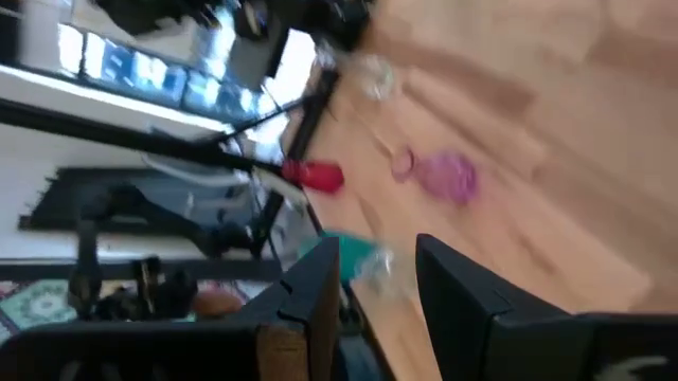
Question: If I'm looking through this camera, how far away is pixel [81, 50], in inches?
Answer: I'd estimate 113.9 in.

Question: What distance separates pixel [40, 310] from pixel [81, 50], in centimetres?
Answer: I'd say 221.6 cm.

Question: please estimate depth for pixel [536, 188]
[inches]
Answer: 14.4 in or so.

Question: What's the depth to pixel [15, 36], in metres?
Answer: It's 2.715 m away.

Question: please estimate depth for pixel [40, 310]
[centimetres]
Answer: 182.8 cm, roughly.

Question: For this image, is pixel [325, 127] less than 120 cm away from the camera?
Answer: yes

